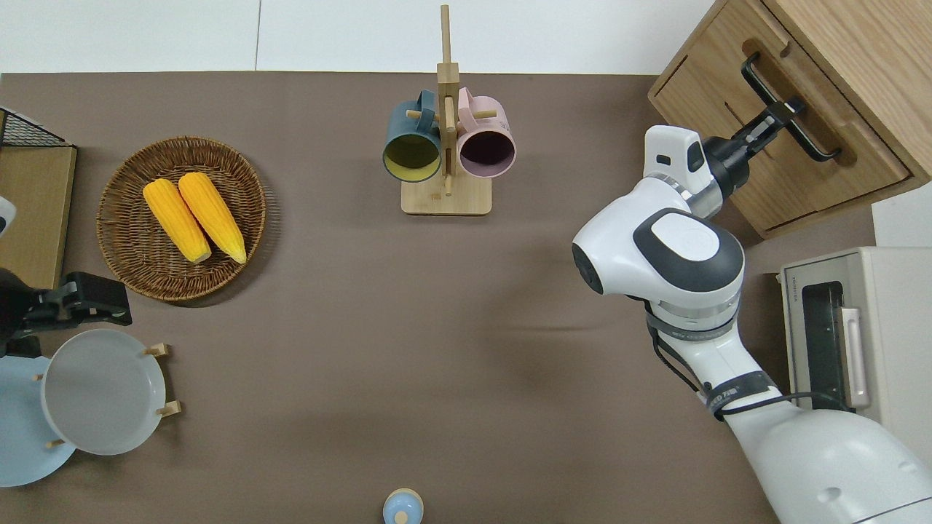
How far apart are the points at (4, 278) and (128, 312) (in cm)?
12.6
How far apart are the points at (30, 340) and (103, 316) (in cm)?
10.4
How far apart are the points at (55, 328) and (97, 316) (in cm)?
3.1
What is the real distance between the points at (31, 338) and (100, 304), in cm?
13.2
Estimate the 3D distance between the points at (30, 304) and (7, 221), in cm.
8.2
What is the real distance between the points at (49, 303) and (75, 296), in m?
0.025
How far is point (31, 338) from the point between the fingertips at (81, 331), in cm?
4.3
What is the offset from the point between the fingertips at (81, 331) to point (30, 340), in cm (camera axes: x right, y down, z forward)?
-4.1, 0.7, -1.3
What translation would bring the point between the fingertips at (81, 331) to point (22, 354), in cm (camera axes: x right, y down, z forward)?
-3.5, 1.8, -2.9
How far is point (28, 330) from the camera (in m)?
0.428
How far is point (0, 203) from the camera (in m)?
0.357
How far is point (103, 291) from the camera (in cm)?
45.5
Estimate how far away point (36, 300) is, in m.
0.417
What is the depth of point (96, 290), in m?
0.451
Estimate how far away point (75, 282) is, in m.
0.430
